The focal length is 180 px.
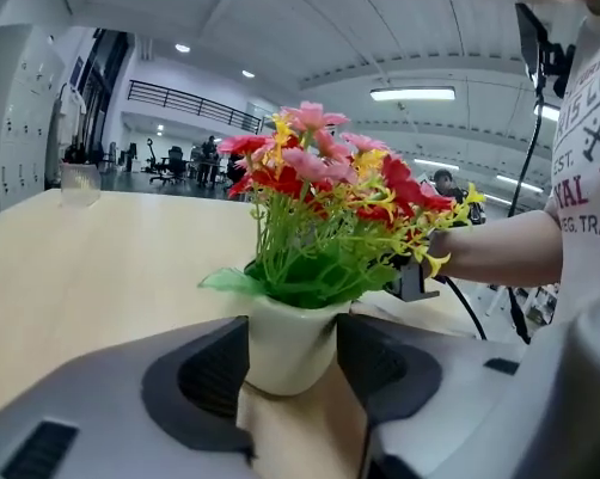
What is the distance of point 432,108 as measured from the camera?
2388mm

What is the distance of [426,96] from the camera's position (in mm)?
1706

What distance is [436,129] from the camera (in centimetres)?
290.8

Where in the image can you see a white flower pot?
(289, 349)

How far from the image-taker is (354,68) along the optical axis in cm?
205.0

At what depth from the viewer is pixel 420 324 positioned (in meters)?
0.252

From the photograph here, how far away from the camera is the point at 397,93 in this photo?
191.1 centimetres

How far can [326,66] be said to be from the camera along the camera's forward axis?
2178 mm

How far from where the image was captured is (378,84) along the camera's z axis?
7.391 feet

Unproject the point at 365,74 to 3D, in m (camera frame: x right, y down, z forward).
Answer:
(0.979, -2.380, 1.965)

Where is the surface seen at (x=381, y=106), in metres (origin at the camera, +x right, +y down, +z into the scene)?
(1.680, -2.645, 2.945)
